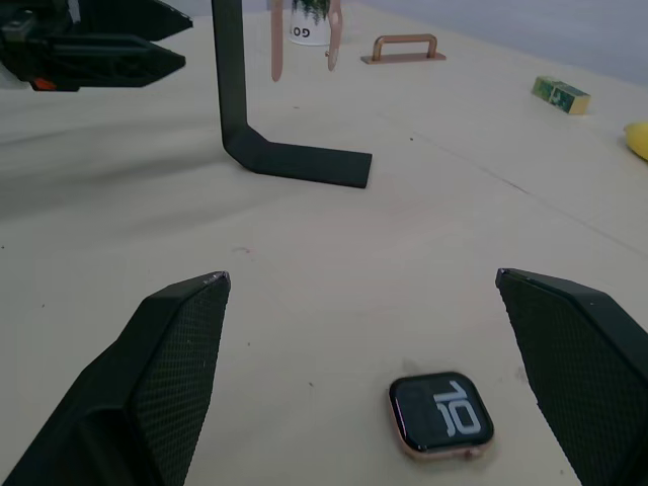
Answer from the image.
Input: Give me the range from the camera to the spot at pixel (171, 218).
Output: 27.4 cm.
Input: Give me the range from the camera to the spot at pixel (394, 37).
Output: 56.8 cm.
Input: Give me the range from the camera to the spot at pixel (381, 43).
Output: 56.4 cm.
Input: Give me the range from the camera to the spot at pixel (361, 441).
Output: 16.6 cm.
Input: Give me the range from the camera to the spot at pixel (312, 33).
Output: 61.7 cm.
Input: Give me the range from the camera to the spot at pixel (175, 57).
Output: 24.4 cm.
